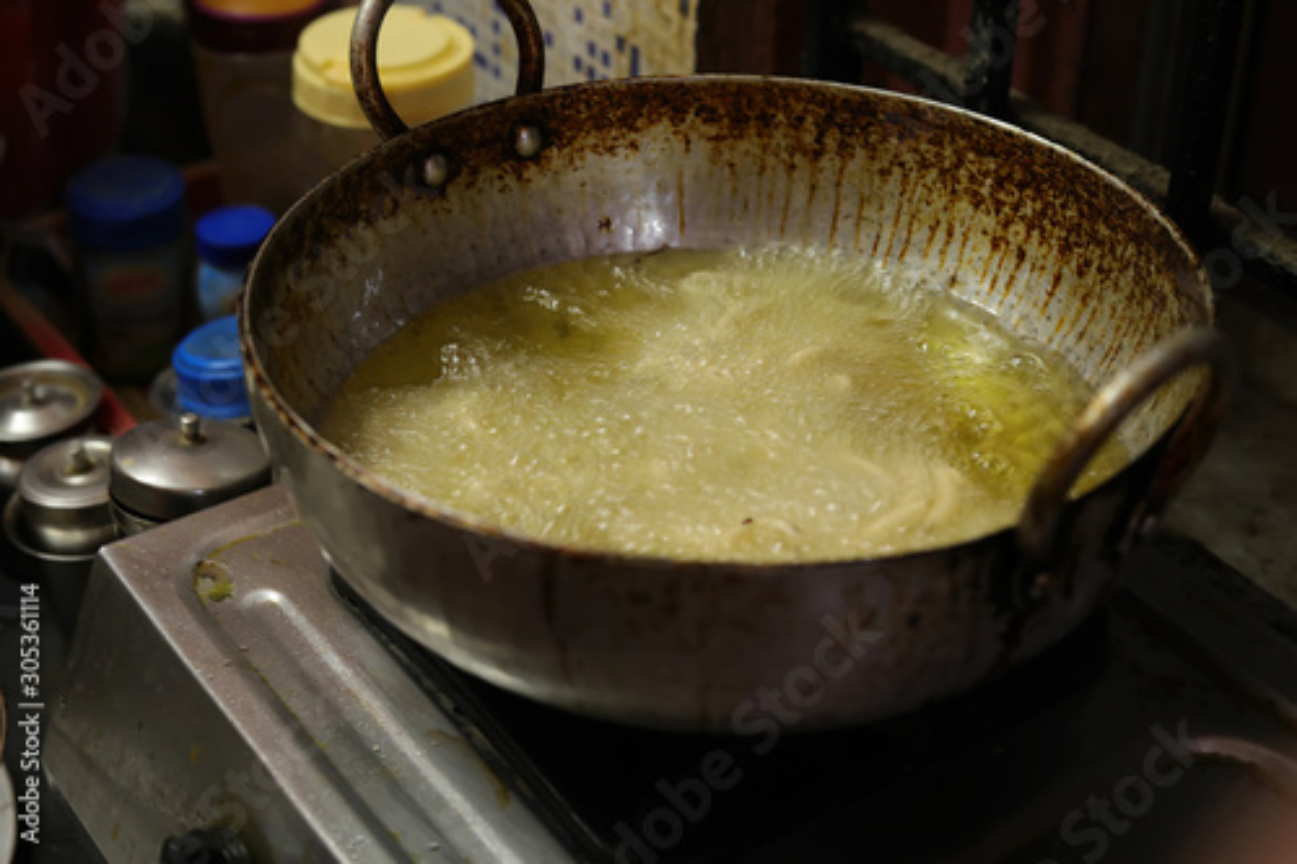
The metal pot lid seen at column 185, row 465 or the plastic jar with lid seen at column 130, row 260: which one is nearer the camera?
Closer: the metal pot lid
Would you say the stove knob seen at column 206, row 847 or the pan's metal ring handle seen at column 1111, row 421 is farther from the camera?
The stove knob is the farther one.
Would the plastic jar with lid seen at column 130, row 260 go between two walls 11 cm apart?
Yes
